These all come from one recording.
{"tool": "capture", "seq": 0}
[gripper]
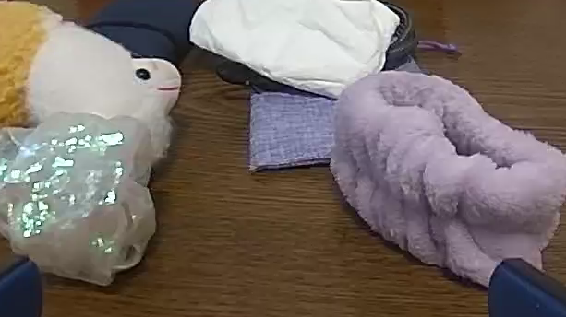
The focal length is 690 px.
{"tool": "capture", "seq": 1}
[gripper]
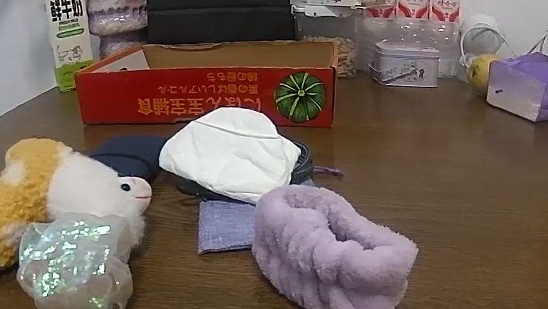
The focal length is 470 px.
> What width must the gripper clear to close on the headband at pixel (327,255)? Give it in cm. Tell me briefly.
6.0 cm or so.
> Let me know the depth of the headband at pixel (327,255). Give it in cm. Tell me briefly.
21.4 cm or so.
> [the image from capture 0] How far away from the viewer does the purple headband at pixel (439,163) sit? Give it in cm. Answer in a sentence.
The purple headband at pixel (439,163) sits about 21.5 cm away.
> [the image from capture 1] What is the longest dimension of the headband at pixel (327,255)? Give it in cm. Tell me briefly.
Looks like 9.4 cm.
